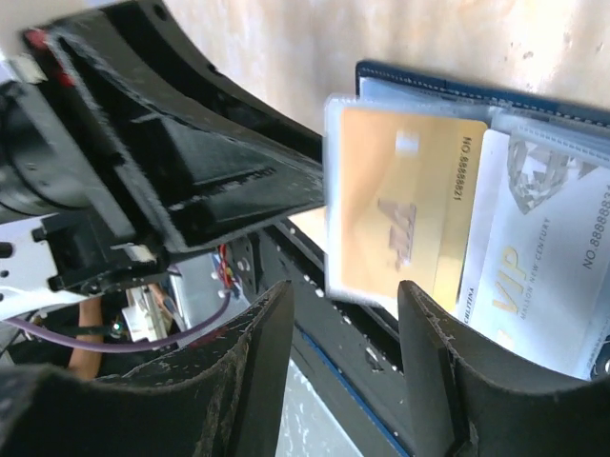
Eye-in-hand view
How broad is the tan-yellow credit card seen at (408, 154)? roughly 2.2 in
